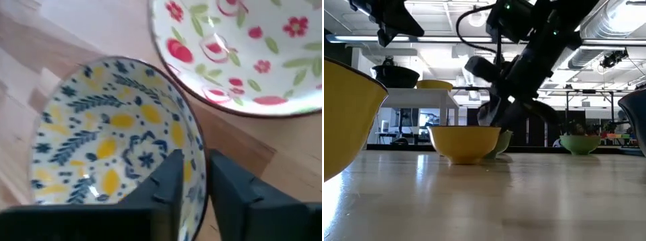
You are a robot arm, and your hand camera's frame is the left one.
How far left/right must the TCP travel to sit in line with the glossy round yellow-patterned bowl at (115, 143)? Roughly is fine. Say it as you would aloud.
Left six centimetres.
What's the forward offset of the red-flowered bowl at (272, 52) from the fingertips along the tool axis? Roughly is fine. Say it as you would aloud.
Five centimetres.
What's the z-distance of the glossy round yellow-patterned bowl at (115, 143) from the camera? Roughly is fine. Say it as you would aloud.
Seventeen centimetres.
Which side of the fingers is the red-flowered bowl at (272, 52) on, and how far over? Roughly is fine. Say it as you would aloud.
Right five centimetres.
